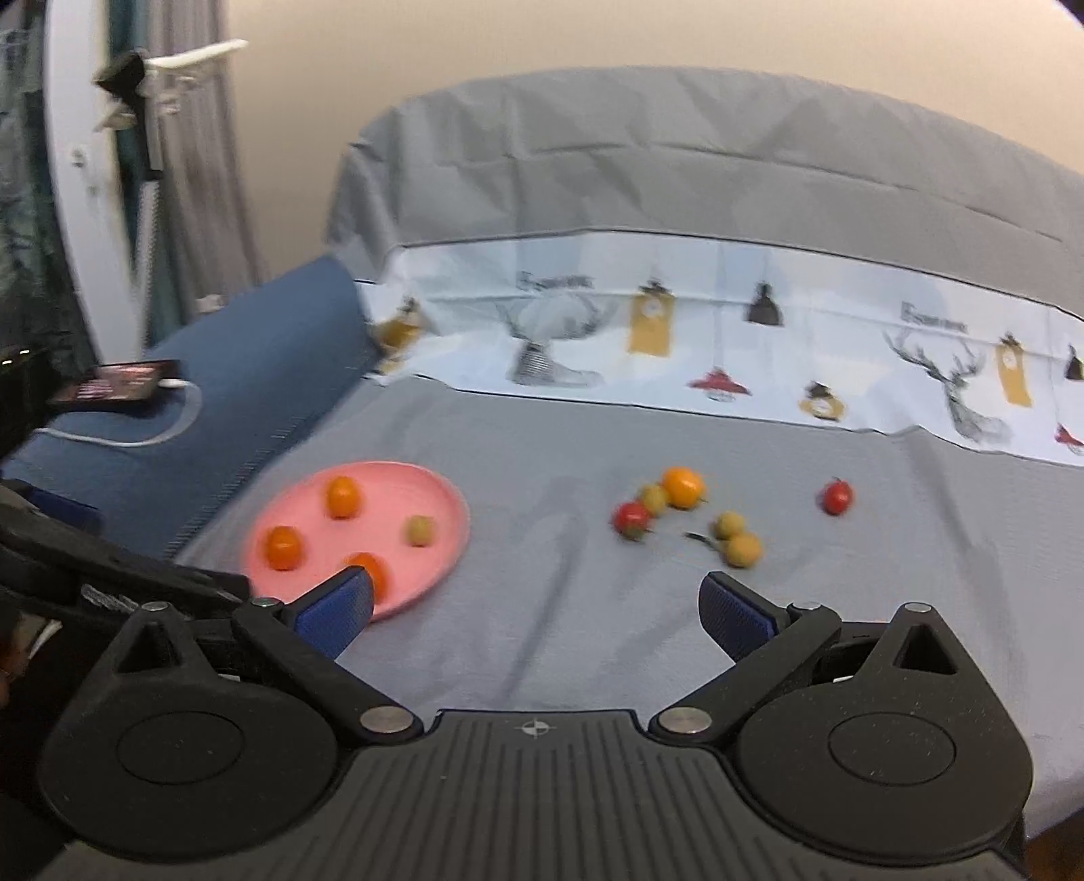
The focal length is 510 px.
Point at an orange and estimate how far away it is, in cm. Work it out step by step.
Position in the image: (683, 484)
Opposite edges: (675, 466), (693, 507)
Apparent size = √((693 - 675)² + (507 - 466)²) = 45 px
Real size ≈ 4.1 cm
Depth = focal length · real size / apparent size = 510 · 4.1 / 45 = 46.5 cm
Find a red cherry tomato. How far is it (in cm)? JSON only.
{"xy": [630, 521], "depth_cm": 42.3}
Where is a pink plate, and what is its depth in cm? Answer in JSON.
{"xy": [397, 490], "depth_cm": 48.2}
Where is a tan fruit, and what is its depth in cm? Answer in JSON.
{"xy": [743, 551], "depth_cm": 38.5}
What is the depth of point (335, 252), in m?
0.757
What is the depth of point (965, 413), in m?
0.525
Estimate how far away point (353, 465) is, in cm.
49.1
